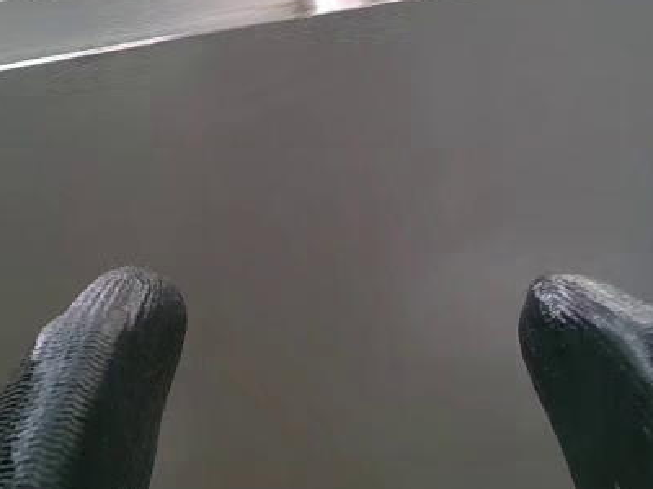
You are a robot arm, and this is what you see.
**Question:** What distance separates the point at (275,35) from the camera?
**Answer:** Roughly 23.1 centimeters.

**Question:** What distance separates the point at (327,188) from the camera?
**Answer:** Roughly 24.7 centimeters.

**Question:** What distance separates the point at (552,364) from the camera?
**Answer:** Roughly 9.3 centimeters.

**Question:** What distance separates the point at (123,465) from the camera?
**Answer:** Roughly 7.3 centimeters.

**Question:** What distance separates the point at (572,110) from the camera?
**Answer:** Roughly 27.6 centimeters.

